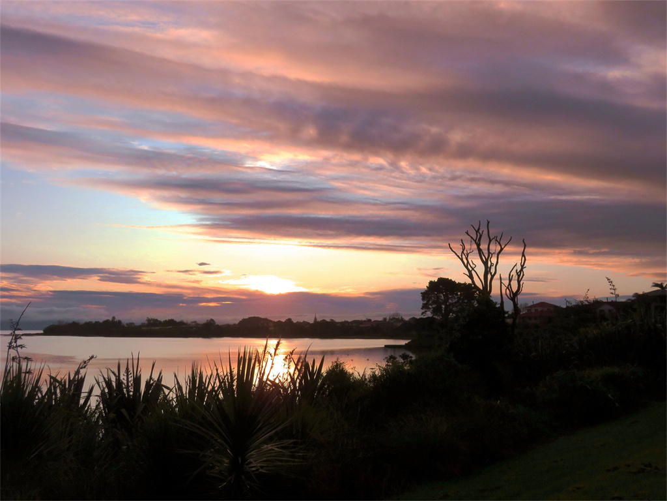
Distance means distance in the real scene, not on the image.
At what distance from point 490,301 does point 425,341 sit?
31.3m

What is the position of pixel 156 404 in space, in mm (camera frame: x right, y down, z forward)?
(-2759, 2403, 8531)

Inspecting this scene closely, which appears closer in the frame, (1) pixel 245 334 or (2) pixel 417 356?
(2) pixel 417 356

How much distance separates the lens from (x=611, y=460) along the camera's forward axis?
8.02 metres

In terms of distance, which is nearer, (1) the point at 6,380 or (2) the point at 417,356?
(1) the point at 6,380

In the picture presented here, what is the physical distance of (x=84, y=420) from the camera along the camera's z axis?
8.99m

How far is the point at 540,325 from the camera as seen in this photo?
29.7 meters

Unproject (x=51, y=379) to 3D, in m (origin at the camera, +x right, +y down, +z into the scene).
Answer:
(-4.67, 2.14, 9.04)

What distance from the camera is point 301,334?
55.2 metres

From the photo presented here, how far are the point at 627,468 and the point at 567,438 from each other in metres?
3.53

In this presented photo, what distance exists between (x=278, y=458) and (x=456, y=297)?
43082 millimetres

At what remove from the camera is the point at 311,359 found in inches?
456

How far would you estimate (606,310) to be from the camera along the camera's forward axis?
109 ft

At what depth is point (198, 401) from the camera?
7.89 meters

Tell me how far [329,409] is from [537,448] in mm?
3905

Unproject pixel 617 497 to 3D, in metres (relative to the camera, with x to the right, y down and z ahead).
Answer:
(3.21, 2.79, 6.19)

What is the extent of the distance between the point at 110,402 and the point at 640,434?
9.64 metres

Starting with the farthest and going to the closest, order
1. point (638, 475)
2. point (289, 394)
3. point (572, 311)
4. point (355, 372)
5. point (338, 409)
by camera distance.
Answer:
point (572, 311)
point (355, 372)
point (338, 409)
point (289, 394)
point (638, 475)

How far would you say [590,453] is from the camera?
29.3ft

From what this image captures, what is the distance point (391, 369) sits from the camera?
13094mm

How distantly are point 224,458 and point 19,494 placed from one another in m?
2.44

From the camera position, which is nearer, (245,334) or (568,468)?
(568,468)

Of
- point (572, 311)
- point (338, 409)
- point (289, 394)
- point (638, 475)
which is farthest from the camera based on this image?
point (572, 311)
